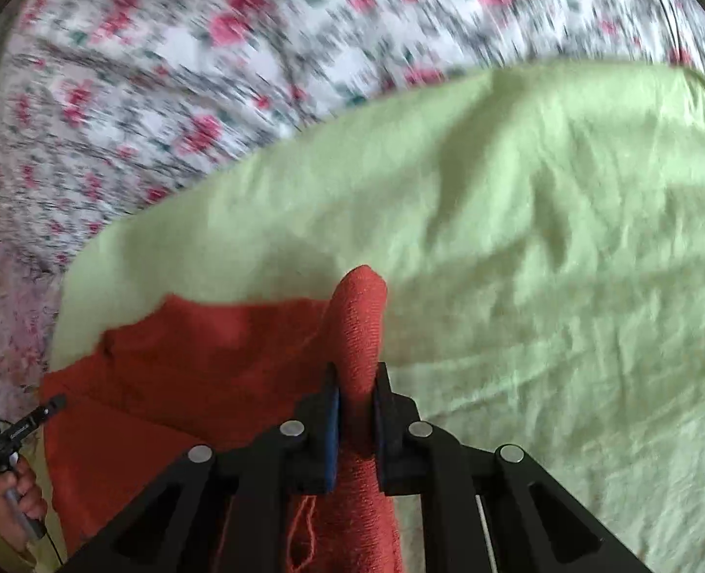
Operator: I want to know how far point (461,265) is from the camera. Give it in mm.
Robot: Approximately 144 millimetres.
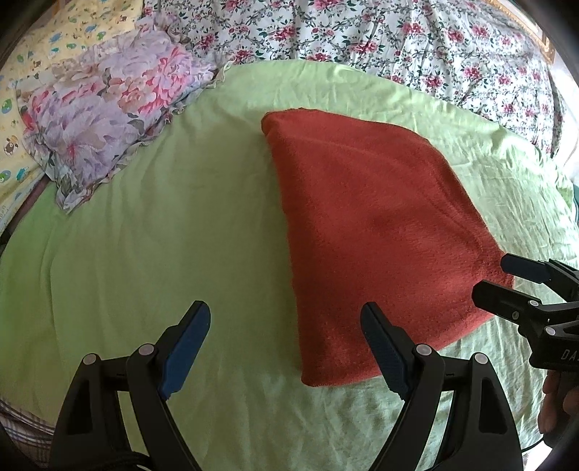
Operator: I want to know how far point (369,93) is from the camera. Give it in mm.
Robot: Approximately 339 millimetres.
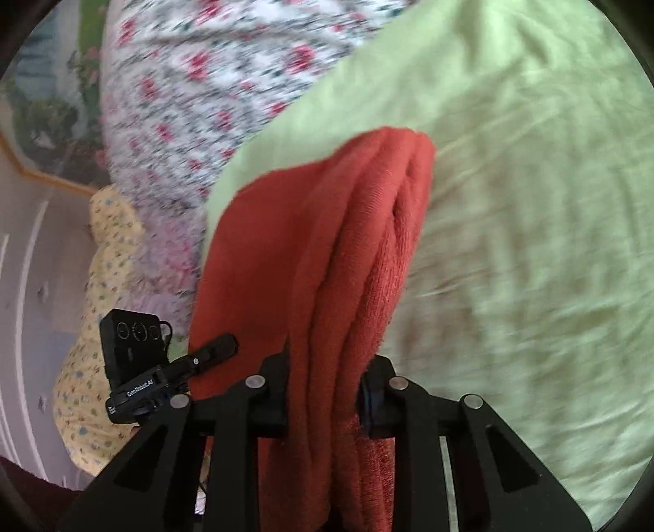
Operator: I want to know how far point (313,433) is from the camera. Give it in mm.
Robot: Approximately 73 millimetres.
